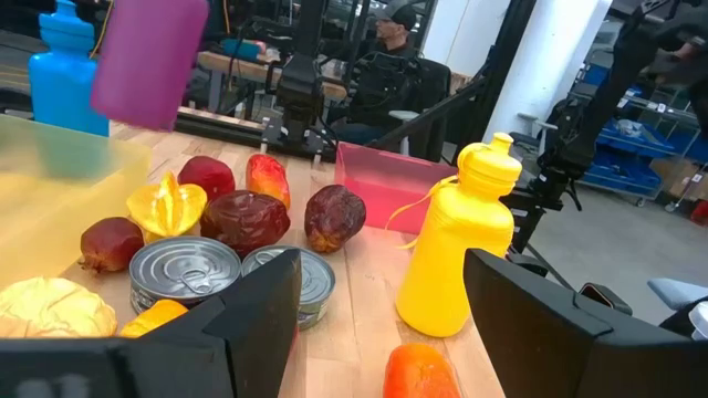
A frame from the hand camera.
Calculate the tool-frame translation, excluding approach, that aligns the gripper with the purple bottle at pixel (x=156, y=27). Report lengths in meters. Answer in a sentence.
Getting the TCP in line with the purple bottle at pixel (x=156, y=27) takes 0.184m to the left and 0.093m up.
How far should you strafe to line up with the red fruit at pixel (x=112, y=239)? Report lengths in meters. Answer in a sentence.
Lining my fingers up with the red fruit at pixel (x=112, y=239) takes a sideways move of 0.217m to the left.
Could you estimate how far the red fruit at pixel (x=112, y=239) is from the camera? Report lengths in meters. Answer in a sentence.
Along the camera's viewing axis, the red fruit at pixel (x=112, y=239) is 0.300m out.
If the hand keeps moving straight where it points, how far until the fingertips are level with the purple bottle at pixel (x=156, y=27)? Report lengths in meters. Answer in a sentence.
Counting only the direction the gripper points, the purple bottle at pixel (x=156, y=27) is ahead of the jaw tips by 0.243m.
